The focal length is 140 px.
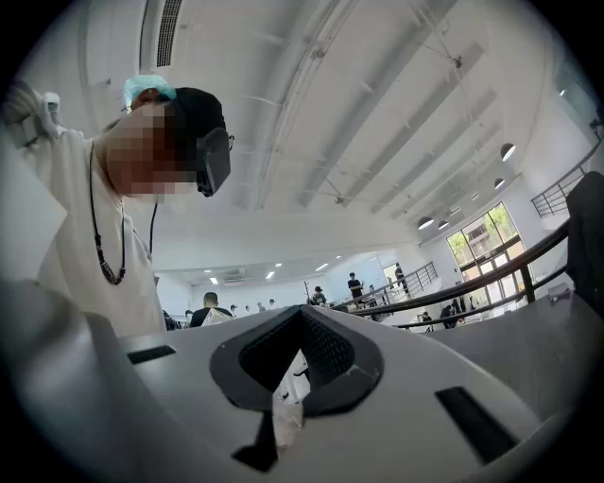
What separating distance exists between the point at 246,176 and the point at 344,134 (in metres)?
1.881

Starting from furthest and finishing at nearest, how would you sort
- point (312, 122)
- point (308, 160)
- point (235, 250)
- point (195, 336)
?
point (235, 250), point (308, 160), point (312, 122), point (195, 336)

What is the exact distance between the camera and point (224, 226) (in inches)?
117.55

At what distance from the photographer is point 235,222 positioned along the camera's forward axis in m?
3.055

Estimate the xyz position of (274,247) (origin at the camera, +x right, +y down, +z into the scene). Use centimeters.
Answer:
(-60.1, 12.5, 310.5)

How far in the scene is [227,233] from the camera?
2968 mm

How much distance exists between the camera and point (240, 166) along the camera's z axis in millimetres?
2193

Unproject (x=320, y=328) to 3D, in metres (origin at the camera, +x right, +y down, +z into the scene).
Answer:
(0.012, 0.056, 0.084)

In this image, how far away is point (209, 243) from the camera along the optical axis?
2847mm

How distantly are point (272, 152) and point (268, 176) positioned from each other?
0.426 metres

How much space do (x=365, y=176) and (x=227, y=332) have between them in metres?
3.537

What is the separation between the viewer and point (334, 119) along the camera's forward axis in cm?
183.0

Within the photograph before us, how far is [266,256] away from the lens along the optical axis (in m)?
3.028

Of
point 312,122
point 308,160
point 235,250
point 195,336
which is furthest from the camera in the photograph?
point 235,250

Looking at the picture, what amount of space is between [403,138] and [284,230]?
324.9 centimetres

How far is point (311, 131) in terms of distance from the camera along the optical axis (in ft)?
6.332

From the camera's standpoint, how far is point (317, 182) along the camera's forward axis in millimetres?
2764

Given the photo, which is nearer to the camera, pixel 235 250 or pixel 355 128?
pixel 355 128

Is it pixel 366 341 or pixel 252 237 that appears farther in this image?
pixel 252 237

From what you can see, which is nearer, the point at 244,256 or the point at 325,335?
the point at 325,335

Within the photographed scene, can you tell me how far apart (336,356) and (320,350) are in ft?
0.048

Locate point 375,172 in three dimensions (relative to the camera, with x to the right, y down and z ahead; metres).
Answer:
(1.598, -1.502, 2.735)

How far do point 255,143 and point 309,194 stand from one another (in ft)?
4.801
